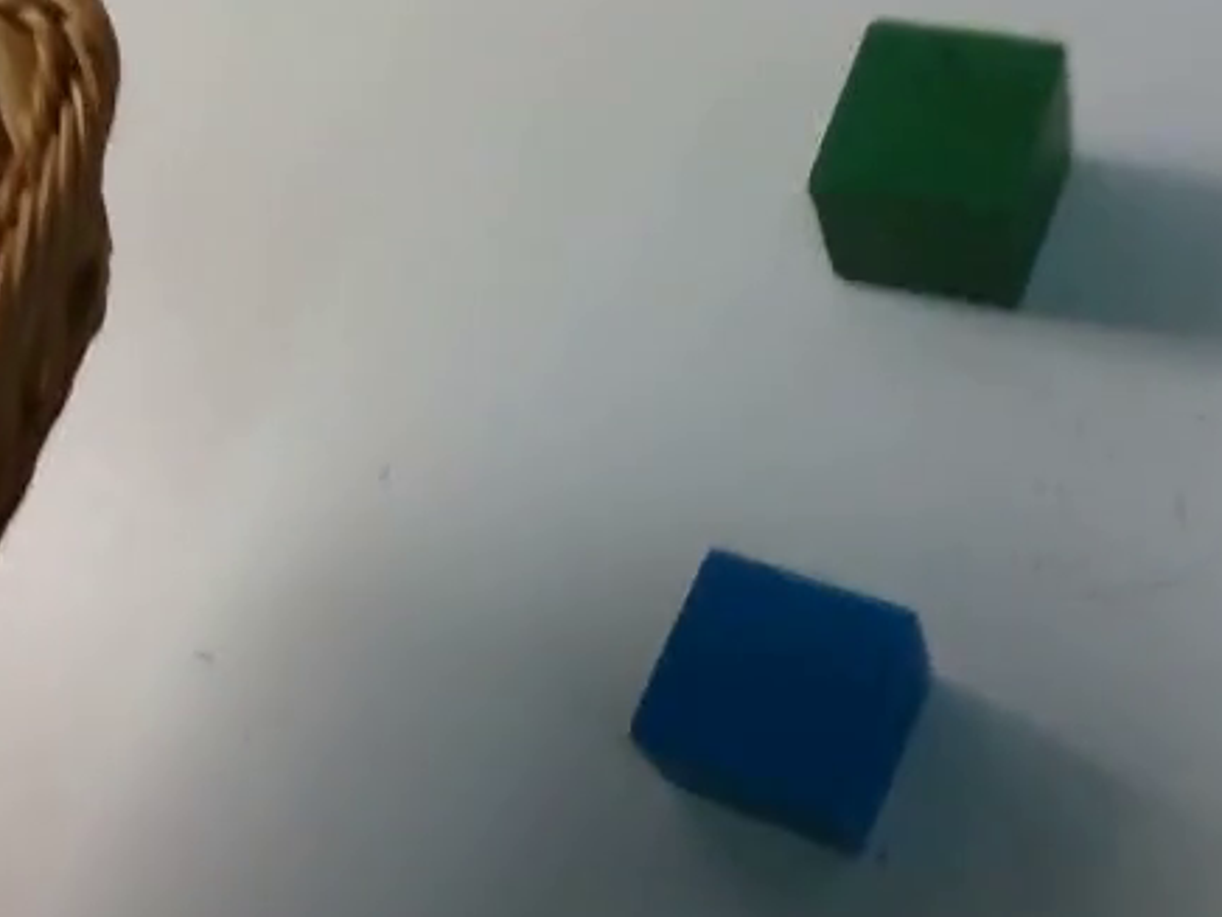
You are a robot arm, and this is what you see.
What's the actual width across the green cube located at (943,161)?
6 cm

Give your best guess for how wide the blue cube located at (788,688) is.
6 cm

Now find how far the green cube located at (943,161) is from the blue cube located at (788,688).
14 cm

